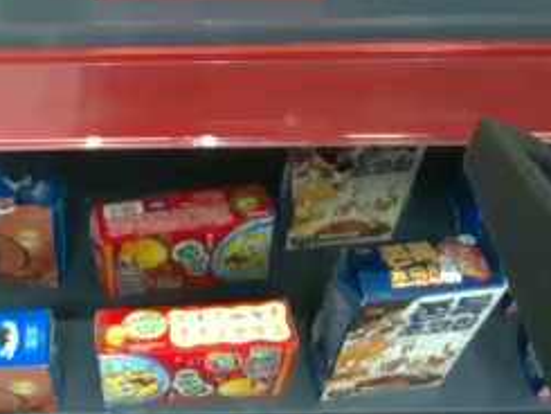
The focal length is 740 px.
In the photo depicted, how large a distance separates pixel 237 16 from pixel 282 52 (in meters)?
0.020

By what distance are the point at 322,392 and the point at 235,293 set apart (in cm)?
10.1

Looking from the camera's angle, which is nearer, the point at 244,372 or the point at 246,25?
the point at 246,25

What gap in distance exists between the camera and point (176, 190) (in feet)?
1.891

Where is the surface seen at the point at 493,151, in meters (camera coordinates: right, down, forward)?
(0.034, -0.009, 0.127)

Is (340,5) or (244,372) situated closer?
(340,5)

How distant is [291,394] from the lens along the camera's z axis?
1.944ft

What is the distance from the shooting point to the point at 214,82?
0.868 ft

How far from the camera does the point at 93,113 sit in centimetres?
26.2

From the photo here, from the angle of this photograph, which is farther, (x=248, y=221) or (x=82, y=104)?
(x=248, y=221)

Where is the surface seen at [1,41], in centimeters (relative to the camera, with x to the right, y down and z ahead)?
(-9.5, -5.8, 24.2)

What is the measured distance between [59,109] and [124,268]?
320 millimetres

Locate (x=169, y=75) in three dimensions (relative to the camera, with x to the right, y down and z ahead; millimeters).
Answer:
(-38, -47, 260)

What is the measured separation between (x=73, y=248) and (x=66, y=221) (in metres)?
0.026

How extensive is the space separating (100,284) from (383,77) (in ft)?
1.232

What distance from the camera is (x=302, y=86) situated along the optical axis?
0.273 meters

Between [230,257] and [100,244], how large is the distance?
0.344ft

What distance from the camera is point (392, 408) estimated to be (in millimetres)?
604

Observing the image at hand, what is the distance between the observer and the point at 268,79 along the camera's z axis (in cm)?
26.9

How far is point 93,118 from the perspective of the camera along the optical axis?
26.3 cm

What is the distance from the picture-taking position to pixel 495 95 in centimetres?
29.3
